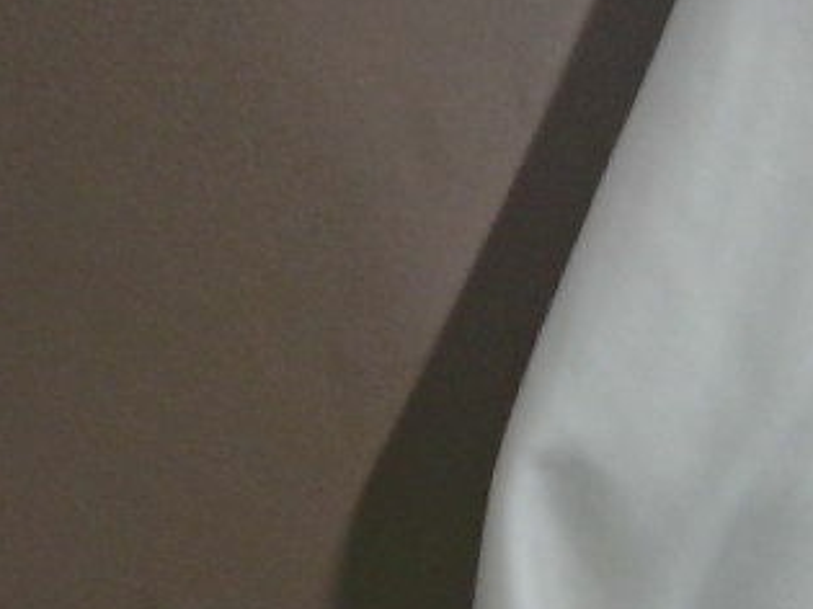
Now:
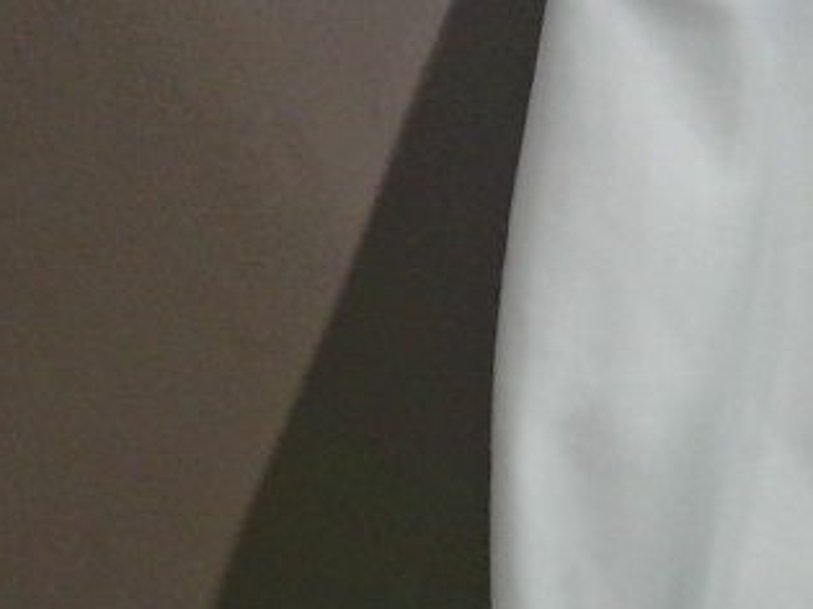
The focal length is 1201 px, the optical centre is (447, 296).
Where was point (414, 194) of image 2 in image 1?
[556, 198]
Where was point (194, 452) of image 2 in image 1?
[275, 493]
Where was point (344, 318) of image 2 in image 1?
[463, 342]
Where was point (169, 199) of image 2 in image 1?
[263, 187]
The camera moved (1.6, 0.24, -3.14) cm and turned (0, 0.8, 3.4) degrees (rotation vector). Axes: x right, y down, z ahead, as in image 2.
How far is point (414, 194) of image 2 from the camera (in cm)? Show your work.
Same point in image 1: (556, 198)
Lens distortion: small
Corrected for the turn = (556, 198) rotated by (0, -0.8, -3.4) degrees = (533, 192)
Shift in x = 533 - 414 = 119 px
Pixels from centre = 533 - 447 = 86 px
Depth = (focal length * move right - pixels from centre * move ahead) / shift = (1201 * 1.6 - 86 * (-3.14)) / 119 = (1921.6 - (-270.04)) / 119 = 2191.64 / 119 = 18.4 cm
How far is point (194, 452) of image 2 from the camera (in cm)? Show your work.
Same point in image 1: (275, 493)
Lens distortion: small
Corrected for the turn = (275, 493) rotated by (0, -0.8, -3.4) degrees = (270, 504)
Shift in x = 270 - 194 = 76 px
Pixels from centre = 270 - 447 = -177 px
Depth = (focal length * move right - pixels from centre * move ahead) / shift = (1201 * 1.6 - (-177) * (-3.14)) / 76 = (1921.6 - 555.78) / 76 = 1365.82 / 76 = 18.0 cm
